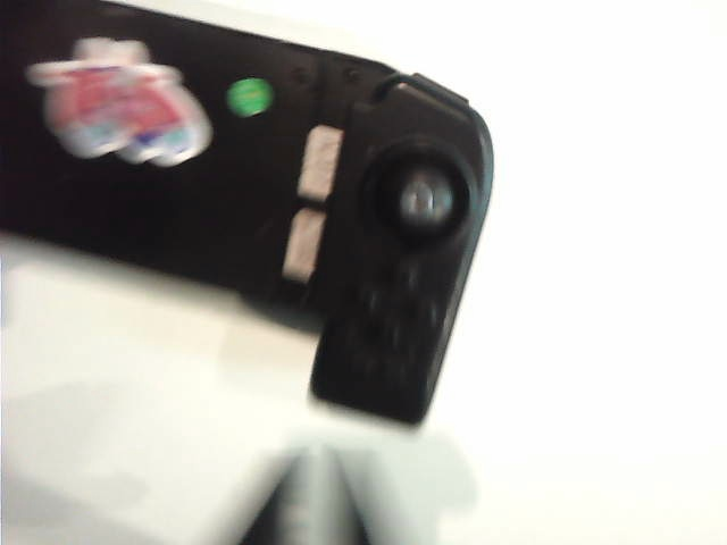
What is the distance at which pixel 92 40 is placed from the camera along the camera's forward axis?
0.161 m

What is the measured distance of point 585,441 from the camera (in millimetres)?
210

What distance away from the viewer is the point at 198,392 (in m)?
0.229

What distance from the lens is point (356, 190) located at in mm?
159

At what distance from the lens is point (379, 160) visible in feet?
0.510

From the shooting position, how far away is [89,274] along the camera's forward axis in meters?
0.216

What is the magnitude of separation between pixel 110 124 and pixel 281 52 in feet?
0.199

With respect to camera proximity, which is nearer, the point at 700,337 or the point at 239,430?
the point at 700,337

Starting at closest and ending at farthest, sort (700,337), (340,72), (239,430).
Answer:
1. (340,72)
2. (700,337)
3. (239,430)

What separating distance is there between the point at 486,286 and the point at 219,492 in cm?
16.0

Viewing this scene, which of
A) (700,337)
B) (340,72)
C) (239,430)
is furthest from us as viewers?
(239,430)

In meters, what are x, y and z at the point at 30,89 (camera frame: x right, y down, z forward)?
(-0.109, -0.058, 0.166)

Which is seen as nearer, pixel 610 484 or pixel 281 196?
pixel 281 196

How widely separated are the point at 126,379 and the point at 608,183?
0.698 ft

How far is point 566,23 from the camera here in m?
0.162

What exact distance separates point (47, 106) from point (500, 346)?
17.9cm

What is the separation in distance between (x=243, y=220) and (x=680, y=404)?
6.97 inches

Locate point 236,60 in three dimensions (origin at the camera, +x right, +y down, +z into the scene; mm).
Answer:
(-40, -64, 157)

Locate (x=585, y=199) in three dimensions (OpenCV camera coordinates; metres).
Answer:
(0.074, -0.025, 0.179)

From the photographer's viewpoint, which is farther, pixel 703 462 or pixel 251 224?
pixel 703 462

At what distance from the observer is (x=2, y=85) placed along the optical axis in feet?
0.545

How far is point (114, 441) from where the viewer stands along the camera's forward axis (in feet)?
0.802

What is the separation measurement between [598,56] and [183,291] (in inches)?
6.87
